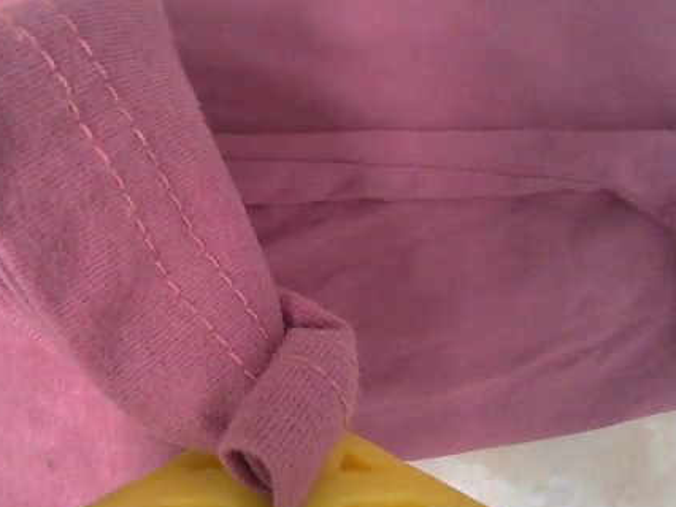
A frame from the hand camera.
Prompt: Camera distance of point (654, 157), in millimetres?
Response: 214 millimetres

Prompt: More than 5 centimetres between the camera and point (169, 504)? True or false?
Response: True

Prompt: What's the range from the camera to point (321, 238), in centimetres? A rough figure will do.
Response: 19 centimetres

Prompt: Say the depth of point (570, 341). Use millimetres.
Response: 241 millimetres

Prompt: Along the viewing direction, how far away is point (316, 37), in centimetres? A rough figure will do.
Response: 17 centimetres

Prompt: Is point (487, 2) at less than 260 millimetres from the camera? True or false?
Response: True

